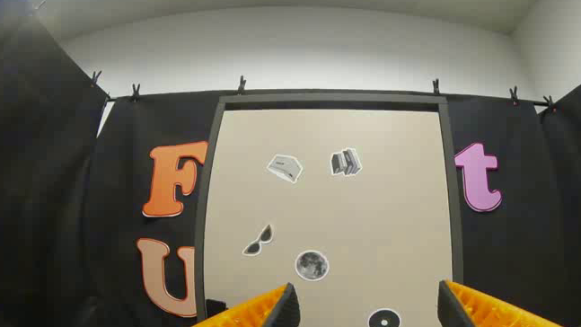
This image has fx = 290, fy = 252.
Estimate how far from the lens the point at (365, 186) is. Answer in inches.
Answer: 15.8
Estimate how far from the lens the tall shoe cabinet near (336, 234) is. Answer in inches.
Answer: 15.1
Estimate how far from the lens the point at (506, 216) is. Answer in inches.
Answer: 30.9
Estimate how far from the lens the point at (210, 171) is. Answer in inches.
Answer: 18.2
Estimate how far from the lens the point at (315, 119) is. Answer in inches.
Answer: 18.0
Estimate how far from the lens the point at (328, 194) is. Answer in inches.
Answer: 16.1
